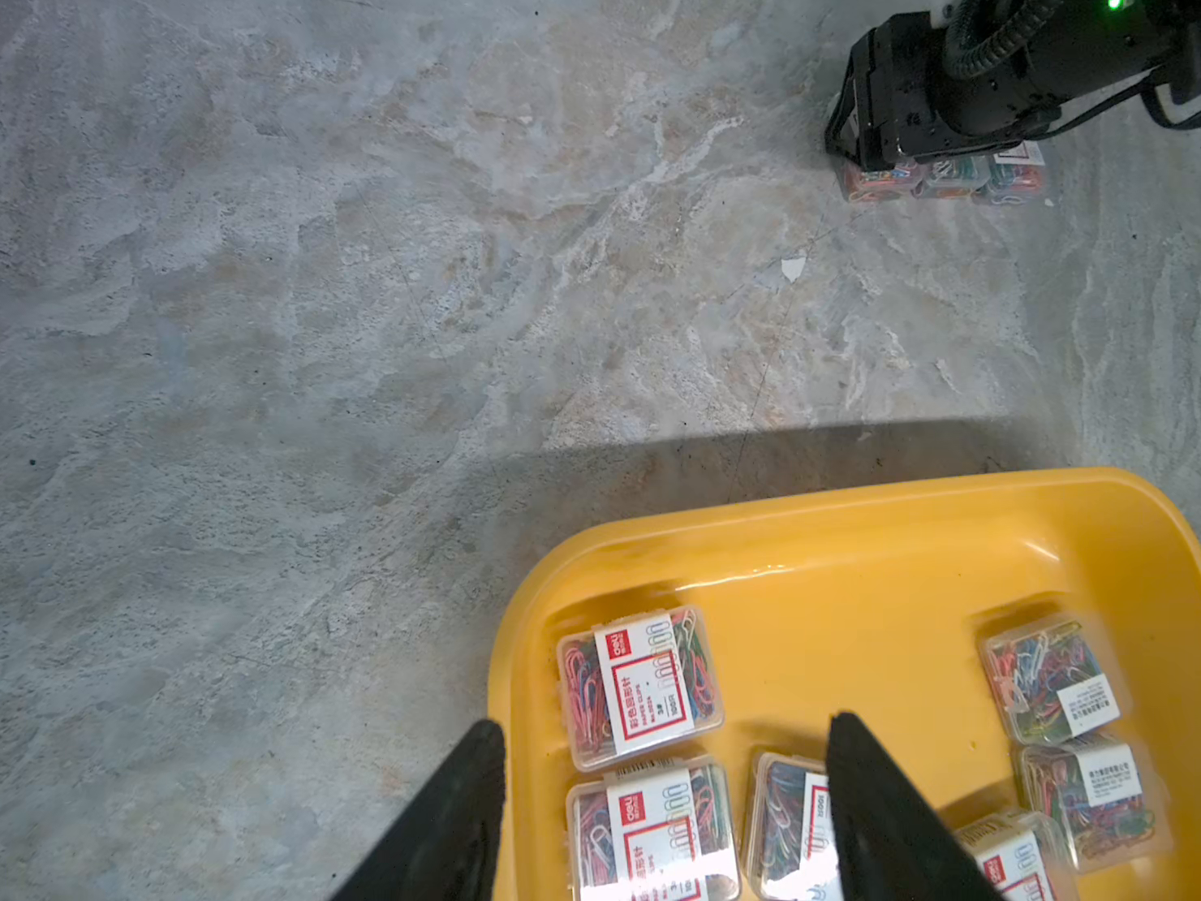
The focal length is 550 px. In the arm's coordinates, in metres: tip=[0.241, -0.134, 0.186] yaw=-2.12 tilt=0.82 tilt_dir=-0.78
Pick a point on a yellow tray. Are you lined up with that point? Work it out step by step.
Yellow tray: at (878, 575)
Going straight down, the gripper lands at: (582, 667)
Error right in the picture ≈ 0.164 m
Error up in the picture ≈ 0.040 m
Picture right, in the arm's axes = (cos(yaw), sin(yaw)) = (cos(-2.12), sin(-2.12)) = (-0.522, -0.853)
Picture up, in the arm's axes = (-sin(yaw), cos(yaw)) = (0.853, -0.522)
Move = error right × picture right + error up × picture up = 0.164 × (-0.522, -0.853) + 0.040 × (0.853, -0.522) = (-0.051, -0.161) m
Goal = tip + move = (0.241, -0.134) + (-0.051, -0.161) = (0.190, -0.295) m
Distance to move = √((-0.051)² + (-0.161)²) = 0.169 m
Lined up (within 0.02 m)? 0.169 ≥ 0.02, so no
